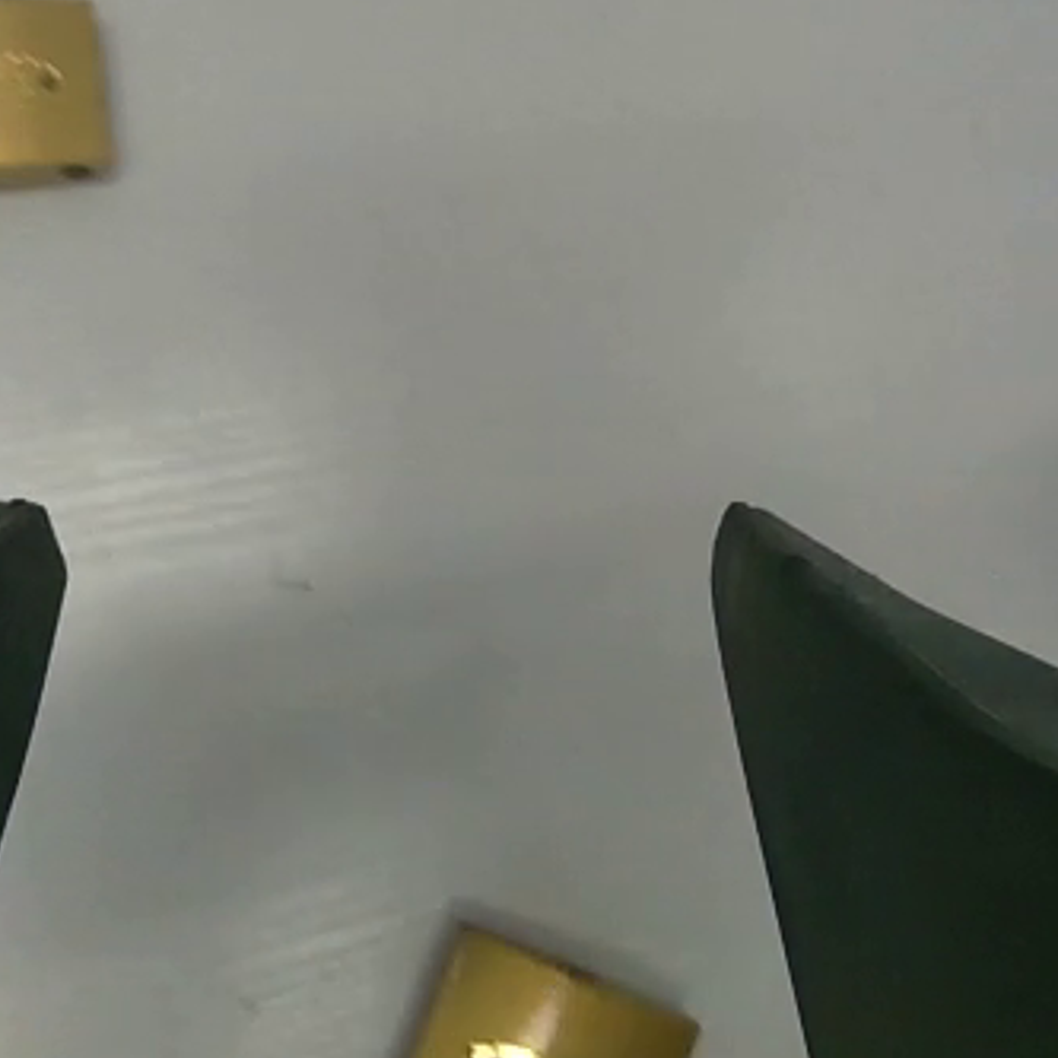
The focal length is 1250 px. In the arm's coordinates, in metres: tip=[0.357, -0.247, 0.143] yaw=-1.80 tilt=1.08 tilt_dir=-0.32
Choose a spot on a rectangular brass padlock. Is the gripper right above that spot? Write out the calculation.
Rectangular brass padlock: at (535, 1050)
Spot straight below the gripper: (303, 566)
Gap right in the picture: about 0.050 m
Gap up in the picture: about -0.100 m
Picture right, in the arm's axes = (cos(yaw), sin(yaw)) = (cos(-1.80), sin(-1.80)) = (-0.227, -0.974)
Picture up, in the arm's axes = (-sin(yaw), cos(yaw)) = (0.974, -0.227)
Move = gap right * picture right + gap up * picture up = 0.050 * (-0.227, -0.974) + (-0.100) * (0.974, -0.227) = (-0.109, -0.026) m
Target = tip + move = (0.357, -0.247) + (-0.109, -0.026) = (0.248, -0.273) m
Length of the move = sqrt((-0.109)^2 + (-0.026)^2) = 0.112 m
Lined up (within 0.02 m)? 0.112 >= 0.02, so no
